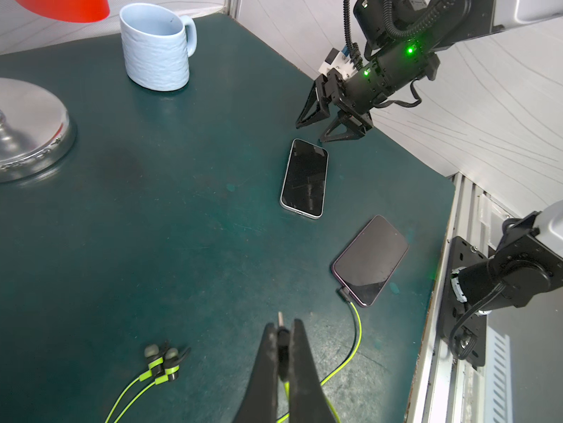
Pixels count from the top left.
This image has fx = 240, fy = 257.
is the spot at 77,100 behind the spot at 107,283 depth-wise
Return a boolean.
true
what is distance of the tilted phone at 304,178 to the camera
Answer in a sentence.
By my estimate, the tilted phone at 304,178 is 0.41m from the camera.
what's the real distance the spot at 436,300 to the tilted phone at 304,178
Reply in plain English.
Straight-line distance, the spot at 436,300 to the tilted phone at 304,178: 0.27m.
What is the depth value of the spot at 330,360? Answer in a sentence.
The z-distance from the camera to the spot at 330,360 is 0.28m.
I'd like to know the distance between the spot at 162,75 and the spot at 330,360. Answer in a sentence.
Measured point to point, the spot at 162,75 and the spot at 330,360 are 0.46m apart.
